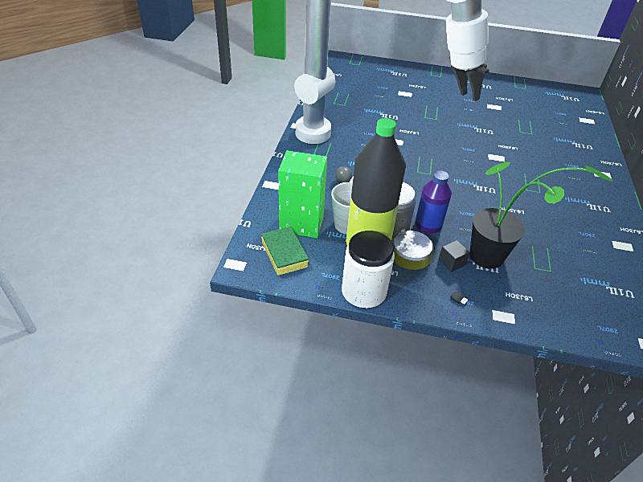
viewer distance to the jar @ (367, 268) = 887 mm
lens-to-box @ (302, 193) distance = 1012 mm
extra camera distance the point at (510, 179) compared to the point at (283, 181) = 267 mm
